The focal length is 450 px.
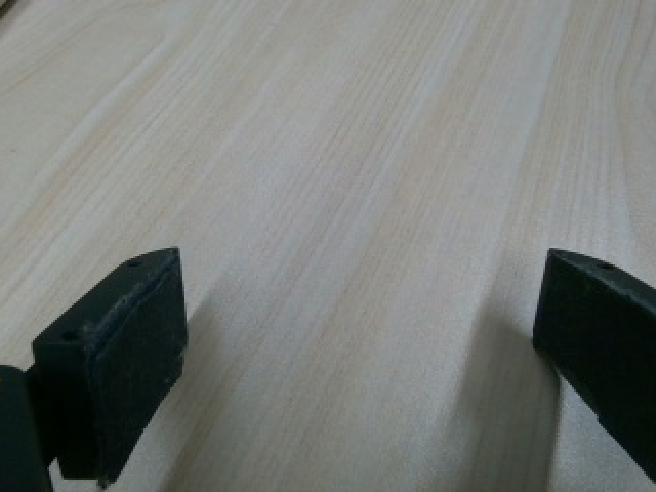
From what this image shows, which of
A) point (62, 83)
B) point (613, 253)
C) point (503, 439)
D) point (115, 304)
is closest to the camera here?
point (115, 304)

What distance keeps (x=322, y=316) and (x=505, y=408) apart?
0.149 feet

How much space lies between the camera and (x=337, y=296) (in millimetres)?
110

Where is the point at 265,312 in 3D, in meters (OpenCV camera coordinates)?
(-0.015, 0.016, 0.107)

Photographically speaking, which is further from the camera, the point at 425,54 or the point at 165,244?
the point at 425,54

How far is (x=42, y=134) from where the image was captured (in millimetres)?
132

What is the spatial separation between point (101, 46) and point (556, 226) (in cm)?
15.6

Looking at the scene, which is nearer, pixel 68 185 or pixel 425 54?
pixel 68 185

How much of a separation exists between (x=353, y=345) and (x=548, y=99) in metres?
0.102

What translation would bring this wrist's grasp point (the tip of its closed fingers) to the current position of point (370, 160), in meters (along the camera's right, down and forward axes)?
(0.004, -0.032, 0.016)

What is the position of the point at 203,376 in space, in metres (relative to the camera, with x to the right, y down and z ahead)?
(-0.028, 0.029, 0.100)

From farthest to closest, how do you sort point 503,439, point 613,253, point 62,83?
point 62,83
point 613,253
point 503,439

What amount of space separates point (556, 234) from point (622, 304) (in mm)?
51

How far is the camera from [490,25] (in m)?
0.158

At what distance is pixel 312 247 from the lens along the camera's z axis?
0.380 feet

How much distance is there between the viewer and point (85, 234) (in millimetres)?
116

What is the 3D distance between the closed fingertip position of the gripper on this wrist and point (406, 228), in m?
0.019

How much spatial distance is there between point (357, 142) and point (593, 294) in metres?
0.077

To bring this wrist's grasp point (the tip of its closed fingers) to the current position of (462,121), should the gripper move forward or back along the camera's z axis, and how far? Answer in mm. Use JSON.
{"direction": "forward", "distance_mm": 23}

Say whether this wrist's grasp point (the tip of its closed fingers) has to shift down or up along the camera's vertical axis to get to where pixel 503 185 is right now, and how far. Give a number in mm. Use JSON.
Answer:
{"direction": "up", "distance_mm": 25}

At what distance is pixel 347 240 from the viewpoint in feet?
0.384

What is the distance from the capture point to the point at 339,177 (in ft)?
0.415

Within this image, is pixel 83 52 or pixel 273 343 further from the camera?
pixel 83 52

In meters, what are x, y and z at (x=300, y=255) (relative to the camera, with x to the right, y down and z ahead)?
(-0.007, 0.002, 0.115)

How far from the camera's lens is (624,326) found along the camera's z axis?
7.1 cm

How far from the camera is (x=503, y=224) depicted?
12.0 centimetres

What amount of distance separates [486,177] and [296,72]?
6.9cm
